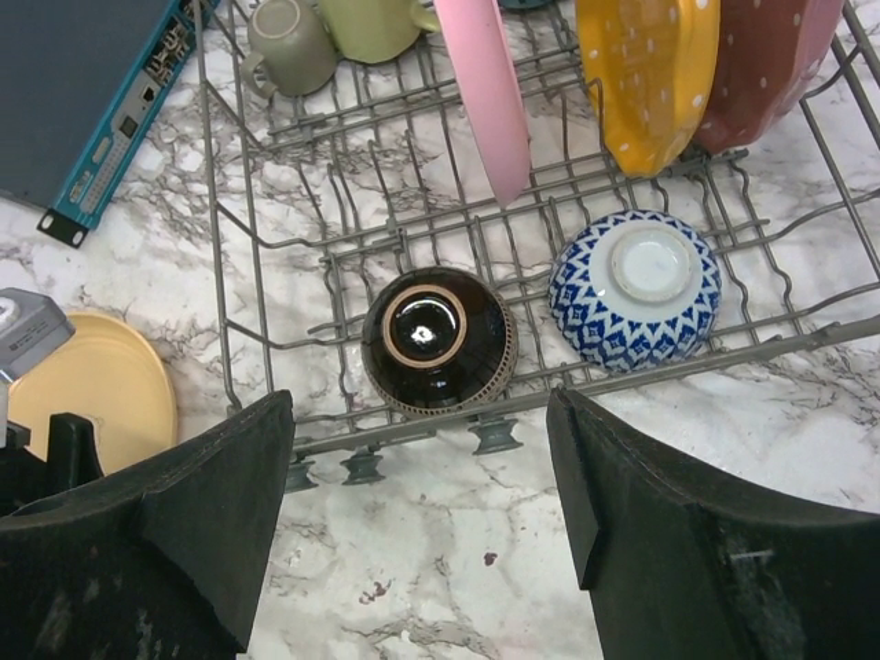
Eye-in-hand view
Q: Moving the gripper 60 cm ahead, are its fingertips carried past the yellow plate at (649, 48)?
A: Yes.
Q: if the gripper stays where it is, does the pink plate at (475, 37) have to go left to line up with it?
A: Yes.
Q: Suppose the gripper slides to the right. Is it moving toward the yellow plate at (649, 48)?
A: Yes.
